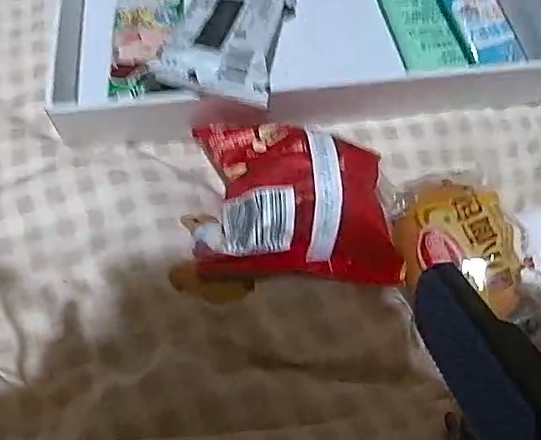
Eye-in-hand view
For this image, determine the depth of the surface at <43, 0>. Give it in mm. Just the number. 252
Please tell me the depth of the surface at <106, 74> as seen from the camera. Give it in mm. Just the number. 242
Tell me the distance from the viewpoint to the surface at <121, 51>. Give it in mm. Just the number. 234
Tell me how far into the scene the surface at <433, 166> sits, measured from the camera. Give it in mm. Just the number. 244
